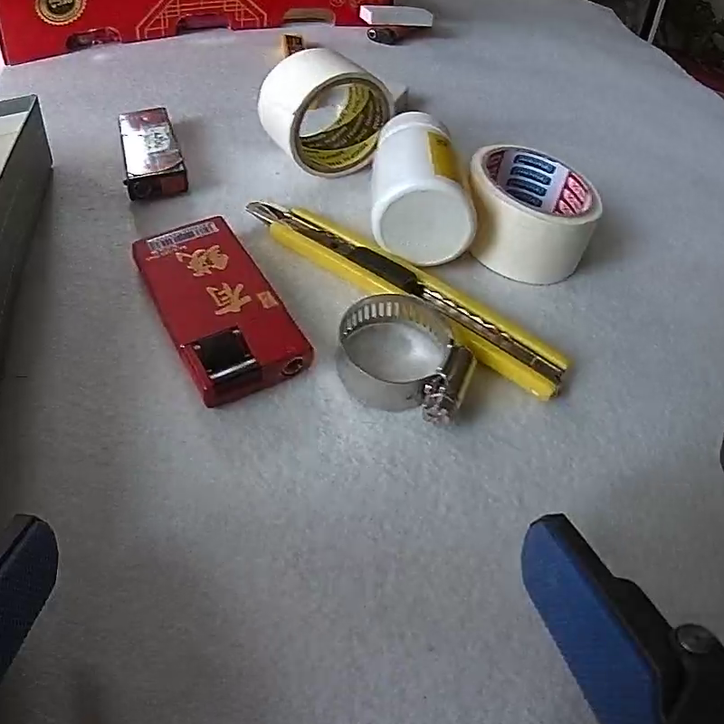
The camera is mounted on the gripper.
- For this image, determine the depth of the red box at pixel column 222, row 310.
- About 15.8 cm from the camera.
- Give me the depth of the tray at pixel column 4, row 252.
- 15.8 cm.
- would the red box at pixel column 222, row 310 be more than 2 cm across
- yes
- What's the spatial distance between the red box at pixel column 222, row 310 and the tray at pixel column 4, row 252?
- Looks like 7.4 cm.
